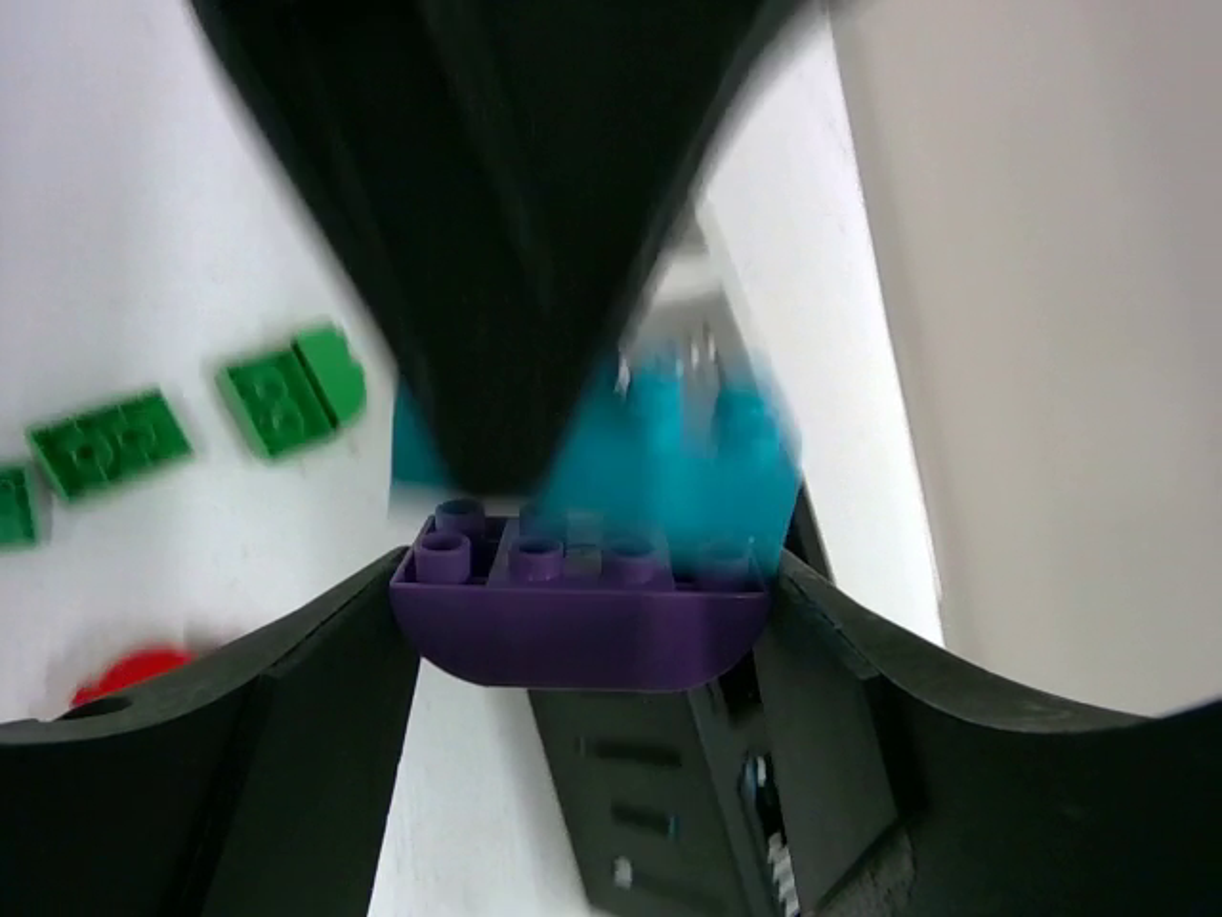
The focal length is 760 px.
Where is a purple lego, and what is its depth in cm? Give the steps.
Pixel: (531, 600)
Opposite edges: (394, 580), (758, 635)
Apparent size = √((758 - 394)² + (635 - 580)²) = 368 px
True size ≈ 6.2 cm
Depth = focal length × true size / apparent size = 760 × 6.2 / 368 = 12.8 cm
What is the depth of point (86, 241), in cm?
31.6
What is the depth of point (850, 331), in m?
0.65
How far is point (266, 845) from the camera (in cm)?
8.0
